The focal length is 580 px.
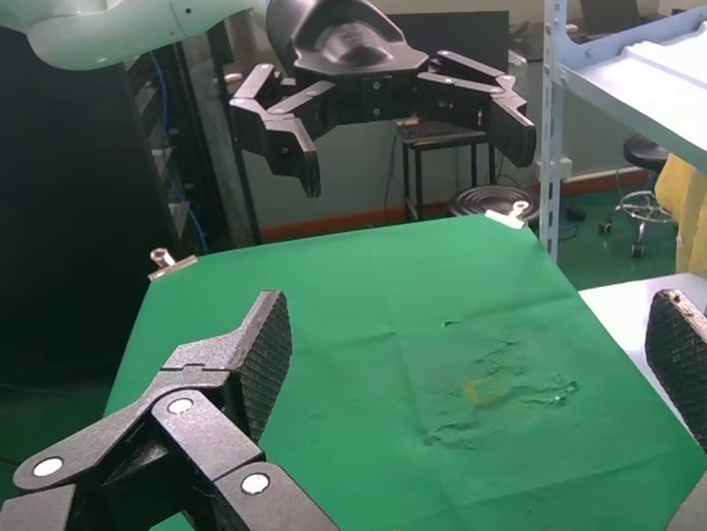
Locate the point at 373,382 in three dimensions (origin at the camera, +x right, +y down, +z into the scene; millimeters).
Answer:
(25, 136, 666)

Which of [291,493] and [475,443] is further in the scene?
[475,443]

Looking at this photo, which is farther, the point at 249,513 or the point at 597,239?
the point at 597,239

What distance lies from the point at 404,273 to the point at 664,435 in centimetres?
43.1

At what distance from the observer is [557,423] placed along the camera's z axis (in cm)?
56.8

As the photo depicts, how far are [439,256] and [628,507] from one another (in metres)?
0.486

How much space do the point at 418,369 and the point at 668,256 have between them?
2.306 meters

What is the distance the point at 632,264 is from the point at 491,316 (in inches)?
81.46

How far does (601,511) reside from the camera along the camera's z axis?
0.476 meters

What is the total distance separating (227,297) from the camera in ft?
2.883

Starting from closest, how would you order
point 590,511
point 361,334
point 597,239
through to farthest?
point 590,511
point 361,334
point 597,239

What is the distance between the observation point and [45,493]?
0.090 m

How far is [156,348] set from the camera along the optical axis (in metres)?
0.792

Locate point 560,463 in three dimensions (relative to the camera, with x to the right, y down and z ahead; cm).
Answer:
(19.8, 19.0, 52.6)

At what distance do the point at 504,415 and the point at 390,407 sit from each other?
12.5 cm

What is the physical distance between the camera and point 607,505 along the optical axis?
479mm

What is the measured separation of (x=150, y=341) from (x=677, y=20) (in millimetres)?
772

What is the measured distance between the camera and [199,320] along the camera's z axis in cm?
83.4

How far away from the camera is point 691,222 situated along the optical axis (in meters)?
0.939

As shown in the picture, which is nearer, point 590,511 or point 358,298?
point 590,511

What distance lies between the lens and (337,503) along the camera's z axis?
21.04 inches

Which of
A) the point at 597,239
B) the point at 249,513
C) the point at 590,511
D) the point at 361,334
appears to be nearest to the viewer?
the point at 249,513

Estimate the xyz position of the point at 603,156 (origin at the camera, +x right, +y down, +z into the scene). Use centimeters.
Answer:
(138.1, -60.6, 301.8)
